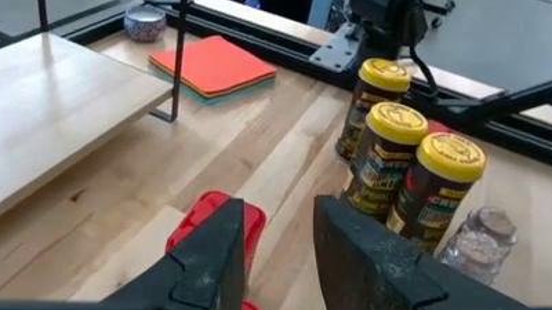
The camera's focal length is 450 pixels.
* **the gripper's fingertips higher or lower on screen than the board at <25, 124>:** Lower.
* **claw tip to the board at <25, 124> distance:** 14.0 in.
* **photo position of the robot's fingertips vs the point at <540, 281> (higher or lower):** Higher.
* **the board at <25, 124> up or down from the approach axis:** Down.
